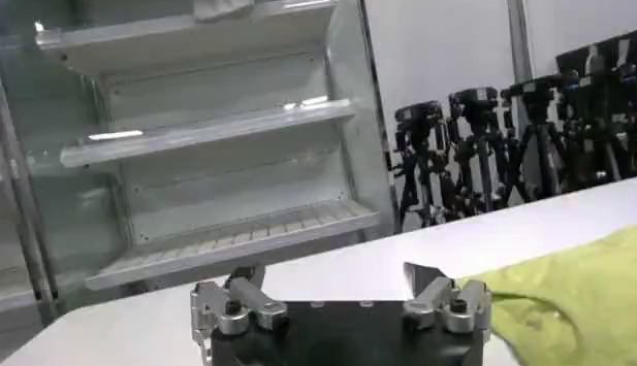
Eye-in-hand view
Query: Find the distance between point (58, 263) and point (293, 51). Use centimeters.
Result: They're about 108.9 cm apart.
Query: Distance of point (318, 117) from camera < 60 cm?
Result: nope
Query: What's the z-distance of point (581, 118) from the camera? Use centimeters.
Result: The camera is 142.9 cm from point (581, 118).
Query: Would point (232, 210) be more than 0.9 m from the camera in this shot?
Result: yep
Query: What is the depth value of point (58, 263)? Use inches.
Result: Its depth is about 35.3 in.
